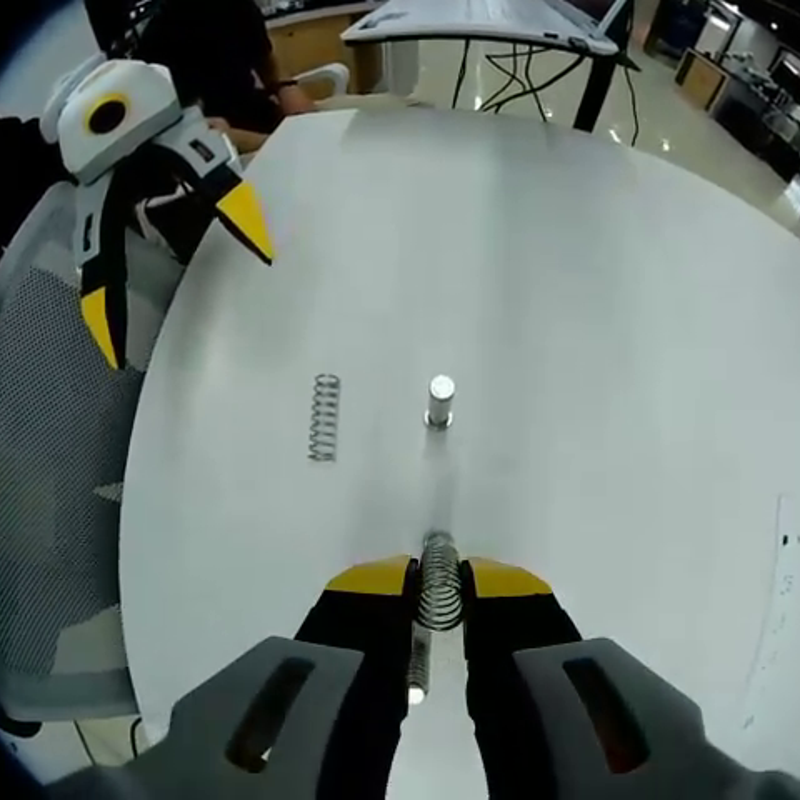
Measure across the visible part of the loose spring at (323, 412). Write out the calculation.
Actual size: about 5.6 cm
Edge pixels: (321, 461), (326, 374)
Size in pixels = sqrt((326 - 321)^2 + (461 - 374)^2) = 87 px
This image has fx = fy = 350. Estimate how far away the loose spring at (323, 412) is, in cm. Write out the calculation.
Distance from the camera = focal length * actual size / size in pixels = 350 * 5.6 / 87 = 22.5 cm
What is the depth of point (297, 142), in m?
0.306
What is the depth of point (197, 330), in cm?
23.4
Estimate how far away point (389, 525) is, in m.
0.198
